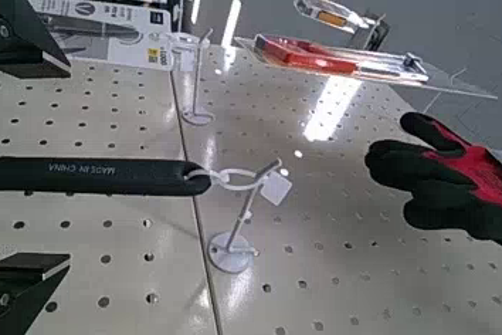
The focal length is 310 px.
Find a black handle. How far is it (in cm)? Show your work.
Location: (132, 176)
Opposite edges: (85, 159), (85, 192)
Apparent size = 192 - 159 = 33 px
True size ≈ 1.5 cm
Depth = focal length × true size / apparent size = 310 × 1.5 / 33 = 14.1 cm
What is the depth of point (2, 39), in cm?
9.4
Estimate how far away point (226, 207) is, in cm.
26.3
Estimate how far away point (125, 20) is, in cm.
27.0
